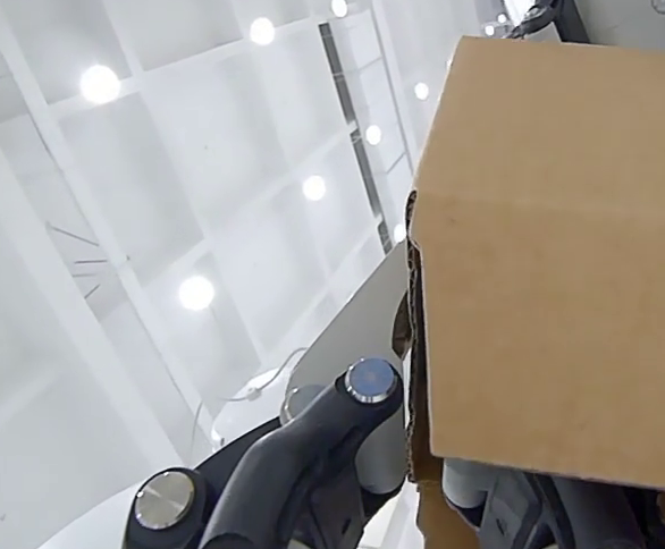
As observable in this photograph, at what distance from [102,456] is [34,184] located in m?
1.714

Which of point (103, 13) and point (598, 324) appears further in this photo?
point (103, 13)

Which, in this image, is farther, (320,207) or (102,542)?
(320,207)

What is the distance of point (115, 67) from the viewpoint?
387.3 centimetres

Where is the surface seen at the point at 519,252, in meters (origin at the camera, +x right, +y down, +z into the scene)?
(0.025, -0.003, 0.075)

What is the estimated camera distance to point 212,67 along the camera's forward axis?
435.5 centimetres

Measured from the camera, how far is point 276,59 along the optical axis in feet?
15.653

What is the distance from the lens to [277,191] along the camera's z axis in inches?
186.61

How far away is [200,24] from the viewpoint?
4.292m

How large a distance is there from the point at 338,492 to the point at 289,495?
0.039ft

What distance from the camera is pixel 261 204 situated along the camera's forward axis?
4.638 m

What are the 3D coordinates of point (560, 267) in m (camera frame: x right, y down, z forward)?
(0.031, 0.000, 0.073)

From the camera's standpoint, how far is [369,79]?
5575 millimetres

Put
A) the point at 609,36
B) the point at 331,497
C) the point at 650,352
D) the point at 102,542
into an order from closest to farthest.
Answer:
the point at 650,352 < the point at 331,497 < the point at 609,36 < the point at 102,542

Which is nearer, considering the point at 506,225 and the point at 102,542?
the point at 506,225

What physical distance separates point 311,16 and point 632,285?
5544 mm

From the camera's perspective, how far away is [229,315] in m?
4.447

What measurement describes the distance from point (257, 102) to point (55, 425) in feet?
8.742

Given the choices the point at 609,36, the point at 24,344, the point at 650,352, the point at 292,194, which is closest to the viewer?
the point at 650,352

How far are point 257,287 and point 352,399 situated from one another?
4610 millimetres

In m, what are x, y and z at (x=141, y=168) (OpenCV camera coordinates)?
(-1.306, -0.720, 3.993)

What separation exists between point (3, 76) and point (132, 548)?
157.03 inches

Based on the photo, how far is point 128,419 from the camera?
12.489 ft
